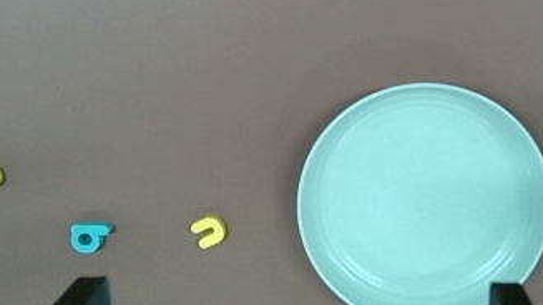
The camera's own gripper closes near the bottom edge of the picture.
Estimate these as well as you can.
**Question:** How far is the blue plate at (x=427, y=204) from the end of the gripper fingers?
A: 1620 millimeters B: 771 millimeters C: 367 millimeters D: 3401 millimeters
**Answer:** C

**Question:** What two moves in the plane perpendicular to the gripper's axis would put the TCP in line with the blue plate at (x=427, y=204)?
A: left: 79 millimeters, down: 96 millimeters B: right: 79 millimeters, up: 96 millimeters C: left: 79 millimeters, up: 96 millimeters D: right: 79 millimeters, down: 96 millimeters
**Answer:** D

